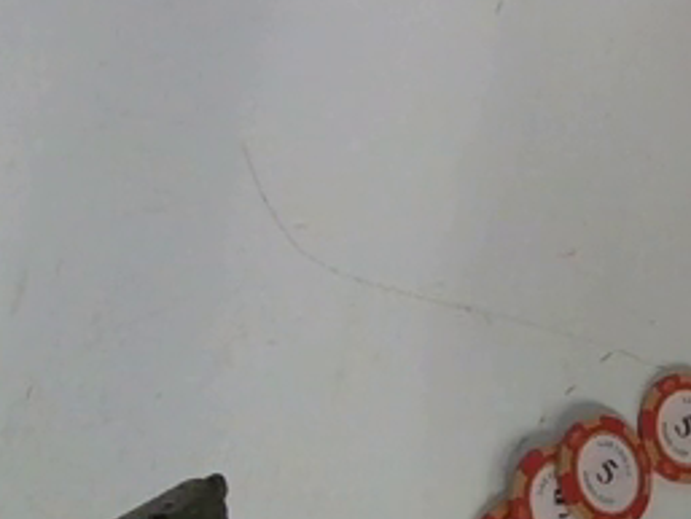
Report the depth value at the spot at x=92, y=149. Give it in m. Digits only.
0.342

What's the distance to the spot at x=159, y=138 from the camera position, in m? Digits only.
0.349

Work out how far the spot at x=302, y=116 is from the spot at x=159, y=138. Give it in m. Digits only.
0.044

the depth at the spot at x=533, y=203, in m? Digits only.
0.391

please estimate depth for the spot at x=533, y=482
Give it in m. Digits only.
0.365

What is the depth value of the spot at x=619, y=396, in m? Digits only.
0.388

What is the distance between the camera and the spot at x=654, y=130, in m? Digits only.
0.416

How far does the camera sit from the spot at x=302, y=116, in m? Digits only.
0.367

